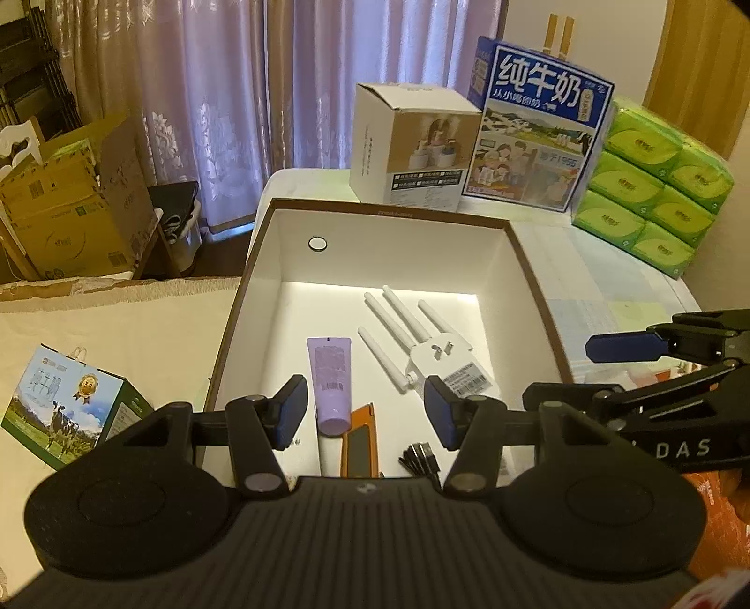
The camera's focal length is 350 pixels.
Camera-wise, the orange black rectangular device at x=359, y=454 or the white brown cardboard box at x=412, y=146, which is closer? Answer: the orange black rectangular device
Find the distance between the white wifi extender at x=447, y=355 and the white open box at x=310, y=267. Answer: 18.0 cm
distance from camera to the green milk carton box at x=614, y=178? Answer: 45.8 cm
